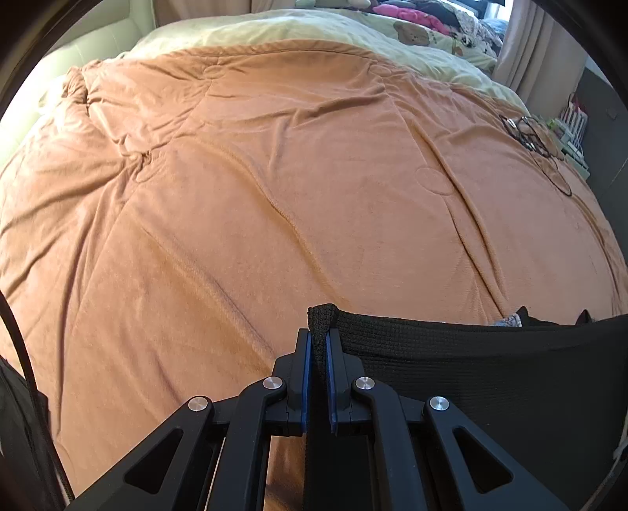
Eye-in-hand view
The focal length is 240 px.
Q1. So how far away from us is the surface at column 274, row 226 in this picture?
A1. around 206 mm

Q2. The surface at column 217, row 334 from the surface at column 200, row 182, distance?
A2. around 172 mm

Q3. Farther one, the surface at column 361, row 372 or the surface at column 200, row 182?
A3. the surface at column 200, row 182

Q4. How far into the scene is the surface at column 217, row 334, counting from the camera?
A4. around 156 mm

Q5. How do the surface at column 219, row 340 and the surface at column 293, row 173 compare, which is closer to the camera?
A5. the surface at column 219, row 340

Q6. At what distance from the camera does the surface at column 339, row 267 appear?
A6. around 191 mm

